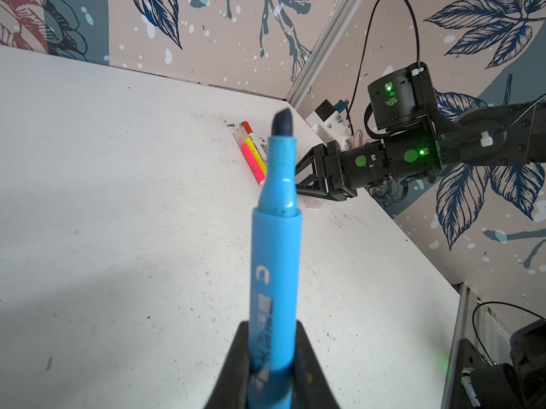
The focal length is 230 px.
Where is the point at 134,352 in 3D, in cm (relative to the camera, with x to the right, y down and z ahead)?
(-11.7, 11.6, 19.4)

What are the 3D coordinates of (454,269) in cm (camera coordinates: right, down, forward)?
(47.5, 15.9, 61.5)

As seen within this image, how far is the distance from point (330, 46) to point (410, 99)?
1.836 ft

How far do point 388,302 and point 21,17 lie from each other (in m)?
0.724

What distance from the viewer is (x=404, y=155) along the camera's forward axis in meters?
0.297

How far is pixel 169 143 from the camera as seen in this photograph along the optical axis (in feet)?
1.206

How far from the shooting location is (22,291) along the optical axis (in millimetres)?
181

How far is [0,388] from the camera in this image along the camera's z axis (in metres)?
0.149

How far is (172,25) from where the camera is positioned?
0.466 m

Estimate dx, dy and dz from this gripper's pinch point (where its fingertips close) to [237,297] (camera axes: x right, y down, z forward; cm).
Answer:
(-3.9, 5.3, 17.6)

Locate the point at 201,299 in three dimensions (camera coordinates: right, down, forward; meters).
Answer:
(-0.078, 0.095, 0.248)

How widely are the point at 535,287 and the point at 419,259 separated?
9.15 inches

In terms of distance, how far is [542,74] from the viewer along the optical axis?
0.451 m

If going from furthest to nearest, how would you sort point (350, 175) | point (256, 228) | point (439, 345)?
point (439, 345) > point (350, 175) > point (256, 228)

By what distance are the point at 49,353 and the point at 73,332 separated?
0.054ft

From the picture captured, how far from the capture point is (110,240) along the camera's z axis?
0.236 meters

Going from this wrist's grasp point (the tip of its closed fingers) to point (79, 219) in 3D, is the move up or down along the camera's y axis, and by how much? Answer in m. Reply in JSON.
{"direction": "up", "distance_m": 0.034}

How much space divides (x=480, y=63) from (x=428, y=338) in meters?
0.545

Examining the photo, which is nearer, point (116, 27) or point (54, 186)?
point (54, 186)

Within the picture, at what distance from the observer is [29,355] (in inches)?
6.44

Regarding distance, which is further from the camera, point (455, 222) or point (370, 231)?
point (455, 222)

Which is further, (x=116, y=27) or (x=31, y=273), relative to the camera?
(x=116, y=27)

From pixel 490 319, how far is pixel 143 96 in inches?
34.08

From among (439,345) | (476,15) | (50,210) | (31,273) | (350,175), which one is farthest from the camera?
(476,15)

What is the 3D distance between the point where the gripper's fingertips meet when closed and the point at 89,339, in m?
0.178

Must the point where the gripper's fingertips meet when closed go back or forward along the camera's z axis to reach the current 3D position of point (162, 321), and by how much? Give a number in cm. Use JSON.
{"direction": "forward", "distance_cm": 12.3}

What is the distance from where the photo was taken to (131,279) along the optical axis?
225mm
